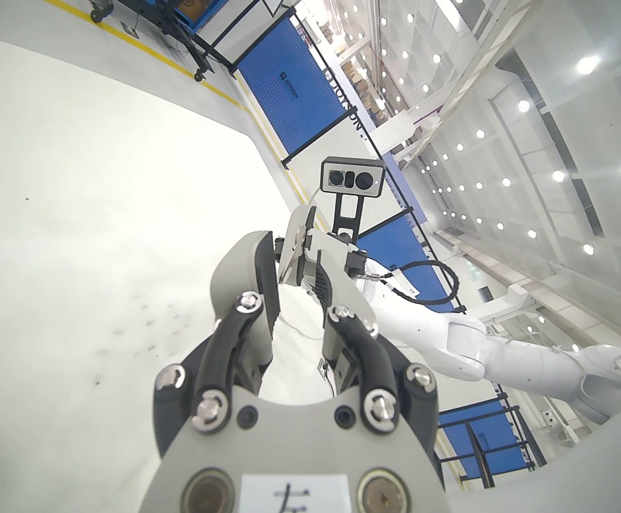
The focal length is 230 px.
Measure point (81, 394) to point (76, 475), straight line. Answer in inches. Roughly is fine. 2 in
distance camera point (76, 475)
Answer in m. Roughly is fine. 0.14 m
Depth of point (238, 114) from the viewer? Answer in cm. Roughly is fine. 272 cm
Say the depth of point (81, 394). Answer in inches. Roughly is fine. 7 in
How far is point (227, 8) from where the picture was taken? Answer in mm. 2393 mm
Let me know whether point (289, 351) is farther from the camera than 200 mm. Yes
